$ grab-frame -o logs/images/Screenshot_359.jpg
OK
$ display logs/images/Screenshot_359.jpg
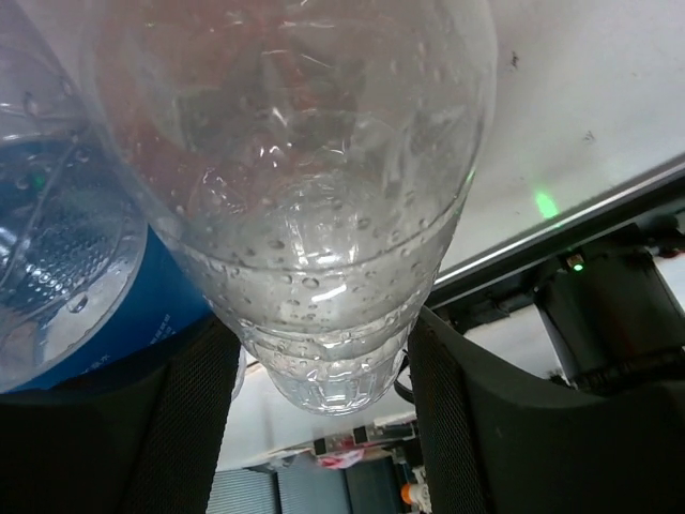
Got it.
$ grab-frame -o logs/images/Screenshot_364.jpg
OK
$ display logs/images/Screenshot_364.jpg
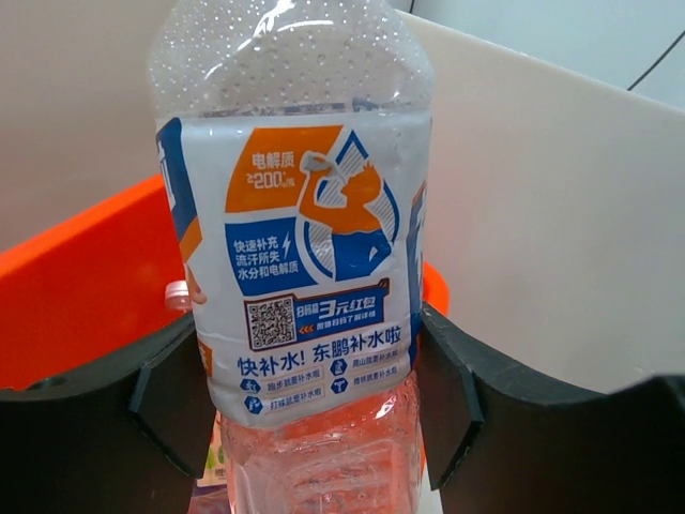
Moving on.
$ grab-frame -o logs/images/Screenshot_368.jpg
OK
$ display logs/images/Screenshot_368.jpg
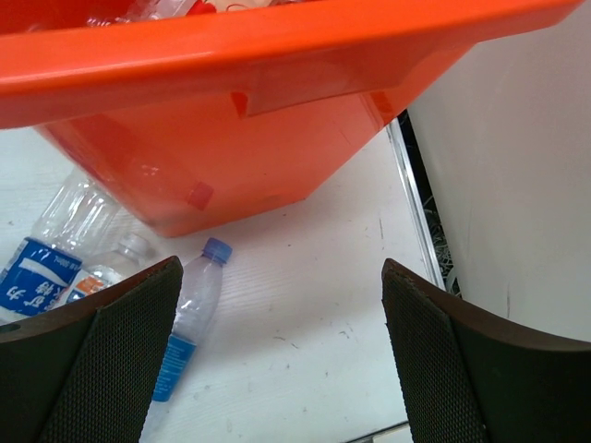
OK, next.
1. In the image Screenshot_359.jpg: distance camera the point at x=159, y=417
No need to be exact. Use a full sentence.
The z-distance from the camera to the point at x=159, y=417 is 8 cm.
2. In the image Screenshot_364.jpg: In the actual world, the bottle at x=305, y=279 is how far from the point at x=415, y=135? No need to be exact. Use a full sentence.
The point at x=415, y=135 lies at a distance from the bottle at x=305, y=279 of about 4 cm.
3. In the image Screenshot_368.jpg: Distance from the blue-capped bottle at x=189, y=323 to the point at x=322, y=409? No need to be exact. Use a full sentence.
The real-world distance between the point at x=322, y=409 and the blue-capped bottle at x=189, y=323 is approximately 20 cm.
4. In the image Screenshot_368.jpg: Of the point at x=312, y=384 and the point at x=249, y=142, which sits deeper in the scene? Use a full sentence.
Between the point at x=312, y=384 and the point at x=249, y=142, the one lying at greater depth is the point at x=312, y=384.
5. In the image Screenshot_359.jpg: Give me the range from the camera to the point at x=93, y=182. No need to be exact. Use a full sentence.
Along the camera's viewing axis, the point at x=93, y=182 is 10 cm out.
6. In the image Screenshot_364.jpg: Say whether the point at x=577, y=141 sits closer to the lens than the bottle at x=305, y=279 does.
no
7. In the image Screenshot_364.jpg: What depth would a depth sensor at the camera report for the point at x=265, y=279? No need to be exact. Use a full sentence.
The image puts the point at x=265, y=279 at a depth of 10 cm.
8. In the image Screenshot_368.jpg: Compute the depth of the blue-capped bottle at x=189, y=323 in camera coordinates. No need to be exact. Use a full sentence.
Relative to the camera, the blue-capped bottle at x=189, y=323 sits at a depth of 39 cm.
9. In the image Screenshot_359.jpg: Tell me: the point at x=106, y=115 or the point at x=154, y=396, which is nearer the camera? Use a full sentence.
From the camera's viewpoint, the closer of the point at x=106, y=115 and the point at x=154, y=396 is the point at x=154, y=396.
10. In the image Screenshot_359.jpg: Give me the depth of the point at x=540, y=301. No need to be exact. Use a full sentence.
Seen from the camera, the point at x=540, y=301 lies at a depth of 23 cm.
